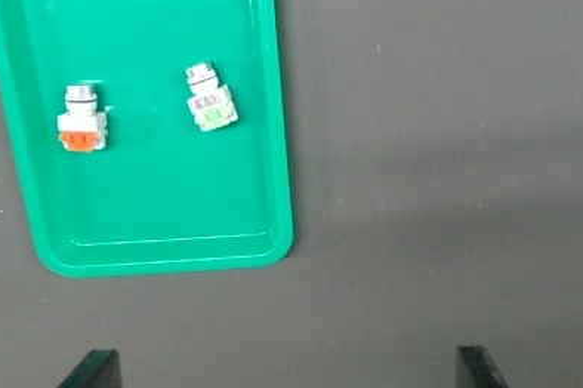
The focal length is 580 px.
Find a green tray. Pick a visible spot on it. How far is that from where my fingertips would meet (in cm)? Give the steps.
Where the fingertips would meet: at (291, 386), depth ~ 16.4 cm
Green tray: at (110, 8), depth ~ 54.6 cm
Forward = object depth - fingertip depth = 54.6 - 16.4 = 38.2 cm
Right of the fingertips ~ -19.7 cm
Down from the fingertips ~ -21.6 cm
Total distance = sqrt(forward**2 + right**2 + down**2) = sqrt(38.2**2 + (-19.7)**2 + (-21.6)**2) = 48.1 cm
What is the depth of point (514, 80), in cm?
57.0
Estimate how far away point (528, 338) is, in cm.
65.4
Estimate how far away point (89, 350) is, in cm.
65.1
